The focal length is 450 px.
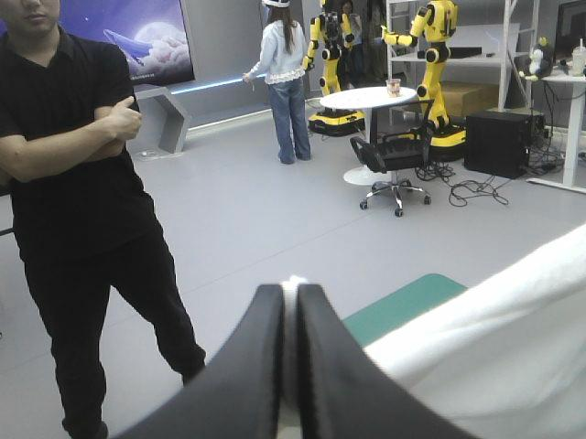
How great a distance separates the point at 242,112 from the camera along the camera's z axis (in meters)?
5.195

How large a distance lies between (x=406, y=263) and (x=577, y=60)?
1604 mm

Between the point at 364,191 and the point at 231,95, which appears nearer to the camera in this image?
the point at 364,191

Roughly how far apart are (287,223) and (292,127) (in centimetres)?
130.9

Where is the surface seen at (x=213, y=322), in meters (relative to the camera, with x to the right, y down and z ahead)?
(-0.370, 0.617, 2.226)

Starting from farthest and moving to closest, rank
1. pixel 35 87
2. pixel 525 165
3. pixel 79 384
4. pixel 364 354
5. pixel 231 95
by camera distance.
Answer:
pixel 231 95 → pixel 525 165 → pixel 79 384 → pixel 35 87 → pixel 364 354

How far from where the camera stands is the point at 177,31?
4.425 metres

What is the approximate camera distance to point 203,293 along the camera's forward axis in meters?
2.466

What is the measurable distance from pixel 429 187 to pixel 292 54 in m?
1.567

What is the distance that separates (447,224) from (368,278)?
2.589 ft

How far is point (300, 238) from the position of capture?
292.5 centimetres

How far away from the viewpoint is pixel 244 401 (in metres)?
0.067

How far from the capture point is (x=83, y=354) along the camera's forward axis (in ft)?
4.904

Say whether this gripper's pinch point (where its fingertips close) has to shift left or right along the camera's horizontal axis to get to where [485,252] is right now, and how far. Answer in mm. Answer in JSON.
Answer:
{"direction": "right", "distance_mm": 1096}

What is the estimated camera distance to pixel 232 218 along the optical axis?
3.319 metres

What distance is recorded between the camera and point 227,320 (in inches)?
87.43

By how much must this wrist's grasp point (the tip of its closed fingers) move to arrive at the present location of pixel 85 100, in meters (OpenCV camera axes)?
(-0.523, -0.280, 1.050)

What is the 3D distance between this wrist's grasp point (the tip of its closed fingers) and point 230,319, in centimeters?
220.2

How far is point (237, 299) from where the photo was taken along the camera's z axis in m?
2.375

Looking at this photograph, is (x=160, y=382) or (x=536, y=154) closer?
(x=160, y=382)

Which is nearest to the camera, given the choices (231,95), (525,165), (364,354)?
(364,354)

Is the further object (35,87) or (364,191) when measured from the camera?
(364,191)

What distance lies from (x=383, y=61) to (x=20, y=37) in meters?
4.320

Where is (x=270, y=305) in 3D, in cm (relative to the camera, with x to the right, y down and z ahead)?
(-0.4, 2.4, 10.1)

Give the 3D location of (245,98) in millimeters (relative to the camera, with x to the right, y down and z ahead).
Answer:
(-495, -1128, 5167)

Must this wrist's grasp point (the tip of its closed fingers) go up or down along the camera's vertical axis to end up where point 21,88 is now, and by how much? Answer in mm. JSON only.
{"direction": "up", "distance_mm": 291}

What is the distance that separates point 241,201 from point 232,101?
6.256 ft
